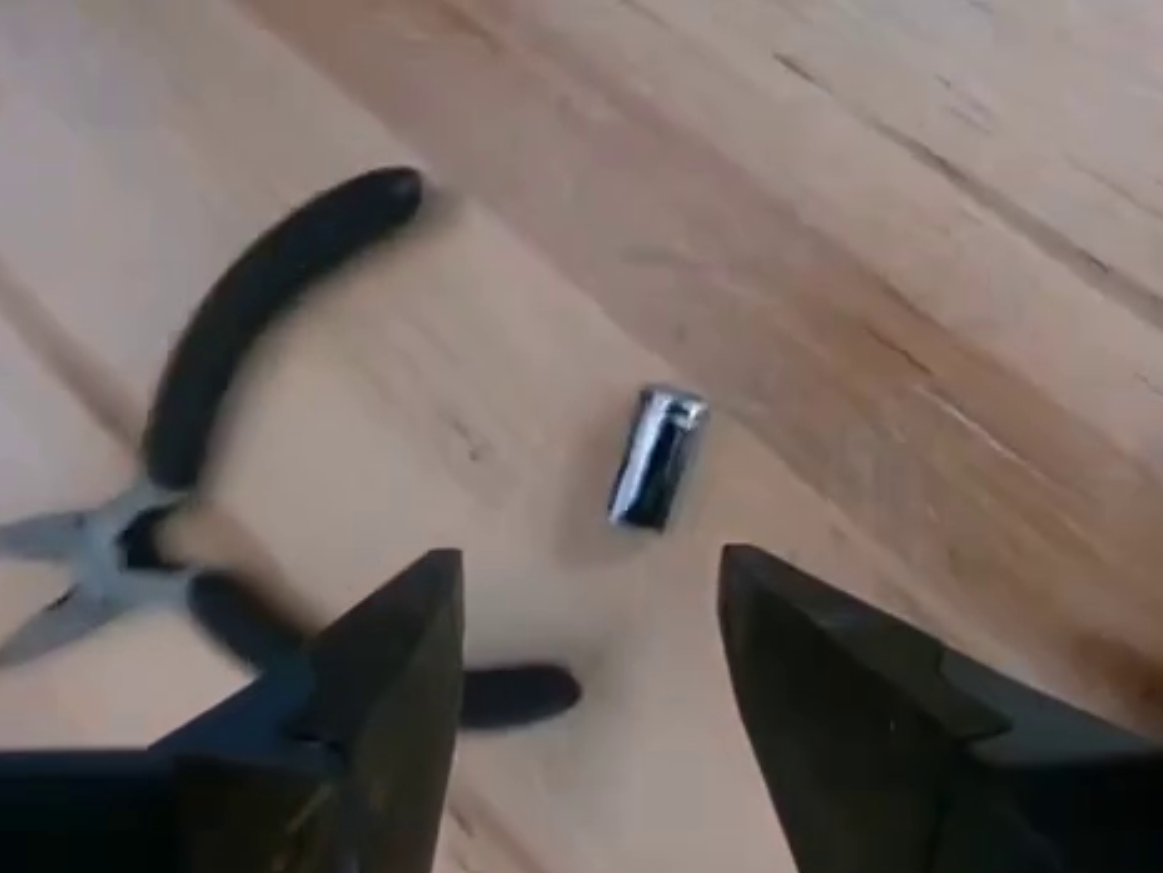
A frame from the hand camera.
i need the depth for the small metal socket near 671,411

12.5 centimetres.

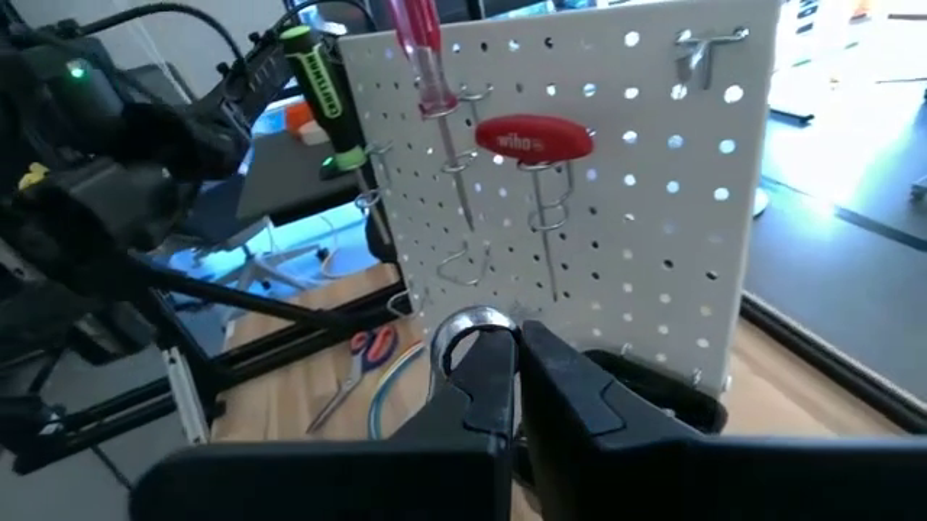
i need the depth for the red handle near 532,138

25.7 centimetres.

